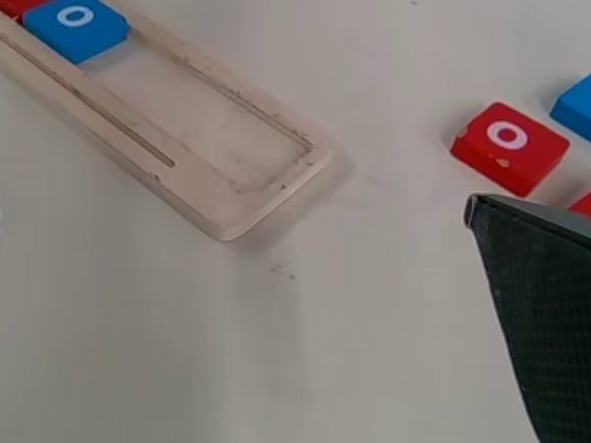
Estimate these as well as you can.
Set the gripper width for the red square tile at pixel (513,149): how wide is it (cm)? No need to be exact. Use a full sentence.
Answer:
To fit around the red square tile at pixel (513,149), the fingers should spread 3 cm.
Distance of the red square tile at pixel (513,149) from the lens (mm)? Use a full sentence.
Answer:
From the lens, the red square tile at pixel (513,149) is about 252 mm away.
